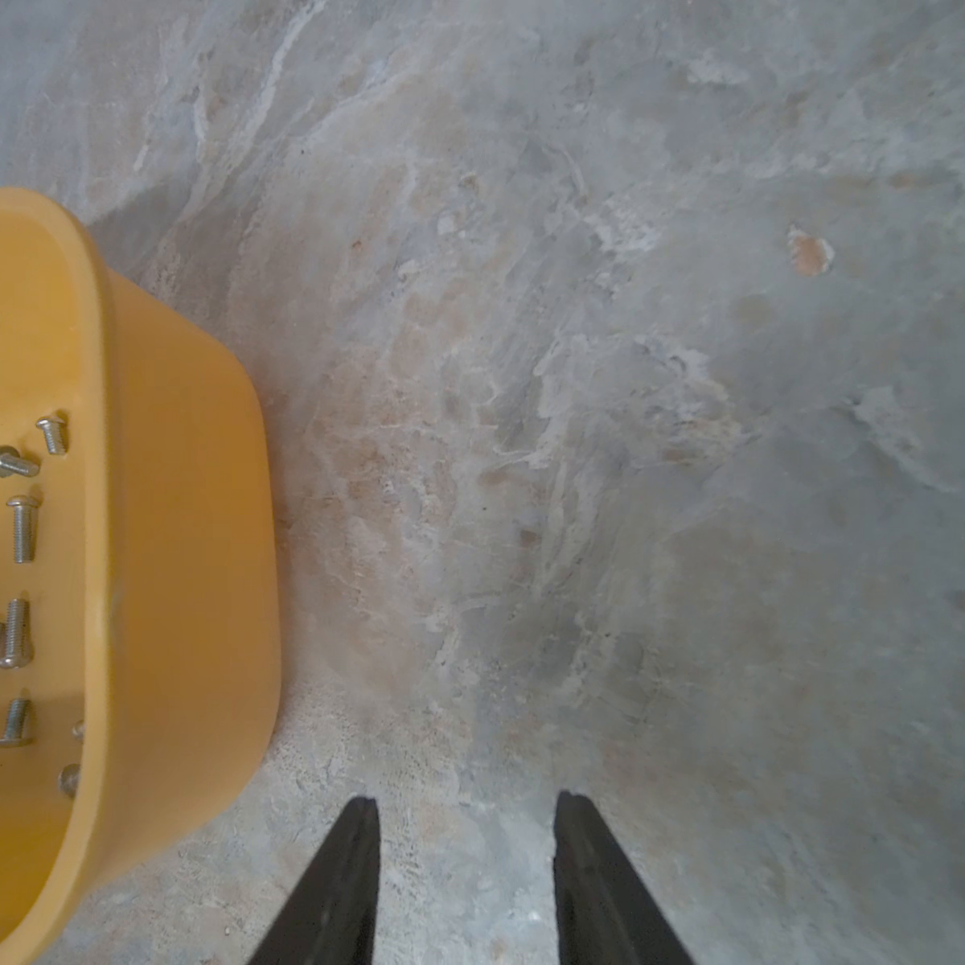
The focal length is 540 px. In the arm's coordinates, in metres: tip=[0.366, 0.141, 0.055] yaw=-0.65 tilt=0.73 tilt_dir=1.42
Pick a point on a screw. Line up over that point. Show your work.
Screw: at (9, 464)
Where the gripper would land: (536, 759)
Error right in the image ≈ -0.207 m
Error up in the image ≈ 0.085 m
Image right, in the arm's axes = (cos(yaw), sin(yaw)) = (cos(-0.65), sin(-0.65)) = (0.796, -0.605)
Image up, in the arm's axes = (-sin(yaw), cos(yaw)) = (0.605, 0.796)
Move = error right × image right + error up × image up = -0.207 × (0.796, -0.605) + 0.085 × (0.605, 0.796) = (-0.113, 0.193) m
Goal = tip + move = (0.366, 0.141) + (-0.113, 0.193) = (0.253, 0.334) m
Length of the move = √((-0.113)² + 0.193²) = 0.224 m
Lined up already (within 0.02 m)? 0.224 ≥ 0.02, so no
